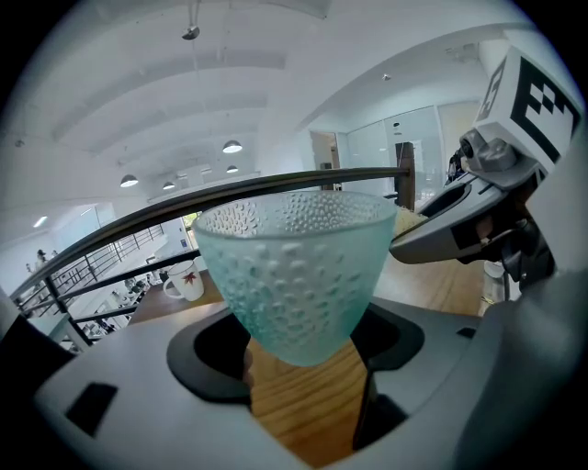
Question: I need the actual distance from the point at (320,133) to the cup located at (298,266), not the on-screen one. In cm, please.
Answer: The distance is about 426.1 centimetres.

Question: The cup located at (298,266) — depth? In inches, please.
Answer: I'd say 1.9 inches.

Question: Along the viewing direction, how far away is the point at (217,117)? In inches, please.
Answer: That's 106.0 inches.

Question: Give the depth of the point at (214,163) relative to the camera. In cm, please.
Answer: Roughly 443.7 centimetres from the viewpoint.

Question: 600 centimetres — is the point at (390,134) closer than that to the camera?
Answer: yes

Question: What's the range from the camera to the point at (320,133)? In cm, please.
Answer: The point at (320,133) sits about 326.0 centimetres away.

